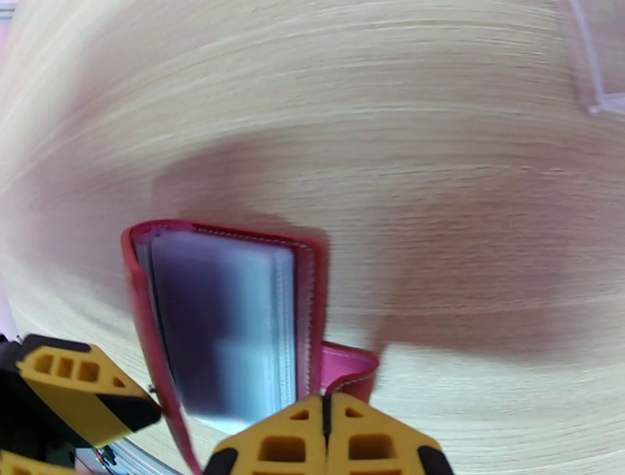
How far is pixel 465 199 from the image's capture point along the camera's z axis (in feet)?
0.301

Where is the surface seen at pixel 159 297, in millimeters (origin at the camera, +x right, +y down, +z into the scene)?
(-72, 23, 130)

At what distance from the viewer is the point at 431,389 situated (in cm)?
11.0

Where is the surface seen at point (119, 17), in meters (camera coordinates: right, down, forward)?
(-0.121, -0.135, 0.123)

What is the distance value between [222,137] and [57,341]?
11.4 centimetres

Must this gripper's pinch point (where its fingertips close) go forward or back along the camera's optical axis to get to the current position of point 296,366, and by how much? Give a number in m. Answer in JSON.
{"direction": "forward", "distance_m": 0.033}

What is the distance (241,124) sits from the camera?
0.367ft

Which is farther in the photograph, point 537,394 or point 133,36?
point 133,36

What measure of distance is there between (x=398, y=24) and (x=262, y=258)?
9.2 cm

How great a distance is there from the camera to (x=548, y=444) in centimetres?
9.6

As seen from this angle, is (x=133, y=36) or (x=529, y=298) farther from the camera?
(x=133, y=36)

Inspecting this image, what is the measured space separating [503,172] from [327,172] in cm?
5.6

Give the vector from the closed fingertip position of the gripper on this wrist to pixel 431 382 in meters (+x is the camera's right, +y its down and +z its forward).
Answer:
(0.038, 0.002, 0.020)

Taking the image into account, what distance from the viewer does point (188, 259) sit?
12.2 centimetres

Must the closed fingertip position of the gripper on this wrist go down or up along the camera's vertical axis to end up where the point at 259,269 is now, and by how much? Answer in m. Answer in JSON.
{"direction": "up", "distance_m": 0.040}

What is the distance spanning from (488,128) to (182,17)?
135mm

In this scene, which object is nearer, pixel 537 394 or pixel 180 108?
pixel 537 394

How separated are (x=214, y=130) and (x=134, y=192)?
6.1 centimetres

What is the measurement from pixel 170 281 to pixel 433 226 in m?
0.104

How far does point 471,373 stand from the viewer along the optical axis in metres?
0.104

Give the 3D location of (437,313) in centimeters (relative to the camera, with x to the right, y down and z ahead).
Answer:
(3.8, 2.2, 10.3)

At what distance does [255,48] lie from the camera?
0.102 metres

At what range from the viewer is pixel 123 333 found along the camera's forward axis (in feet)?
0.587

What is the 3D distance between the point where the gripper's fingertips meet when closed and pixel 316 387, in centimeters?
3.7

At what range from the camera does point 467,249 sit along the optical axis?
9.5 centimetres
